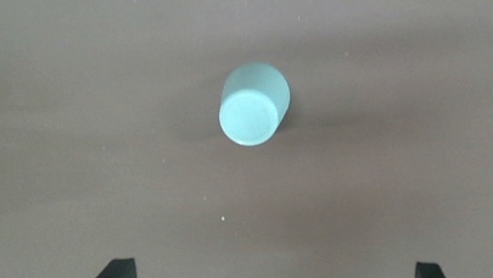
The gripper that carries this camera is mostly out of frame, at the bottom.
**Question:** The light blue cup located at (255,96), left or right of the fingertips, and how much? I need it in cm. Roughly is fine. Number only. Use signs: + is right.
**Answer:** -4

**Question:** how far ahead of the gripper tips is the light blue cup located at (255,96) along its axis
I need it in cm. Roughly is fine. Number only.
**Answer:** 29

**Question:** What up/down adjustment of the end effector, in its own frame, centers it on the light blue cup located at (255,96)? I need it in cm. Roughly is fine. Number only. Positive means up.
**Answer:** 3

